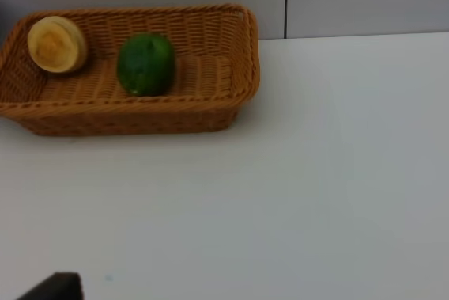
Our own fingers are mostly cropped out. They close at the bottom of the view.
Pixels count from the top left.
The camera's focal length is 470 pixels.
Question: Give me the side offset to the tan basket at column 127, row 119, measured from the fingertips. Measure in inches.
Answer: Left 5.4 inches

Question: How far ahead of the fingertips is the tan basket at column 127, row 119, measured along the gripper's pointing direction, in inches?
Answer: Approx. 15.6 inches

